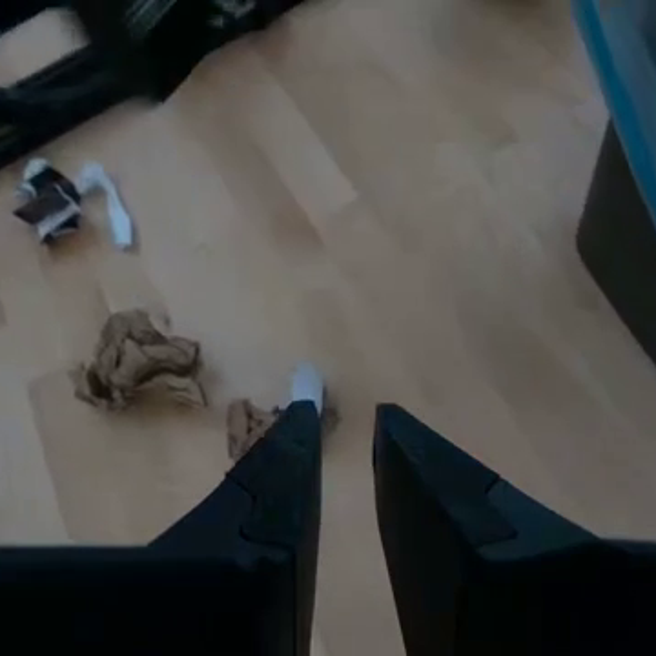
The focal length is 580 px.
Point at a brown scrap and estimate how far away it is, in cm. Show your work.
Pixel: (146, 363)
Edge pixels: (93, 361), (198, 356)
Apparent size = √((198 - 93)² + (361 - 356)²) = 105 px
True size ≈ 8.0 cm
Depth = focal length × true size / apparent size = 580 × 8.0 / 105 = 44.2 cm
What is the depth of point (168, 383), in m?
0.423
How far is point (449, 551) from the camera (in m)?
0.063
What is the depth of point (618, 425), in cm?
36.3
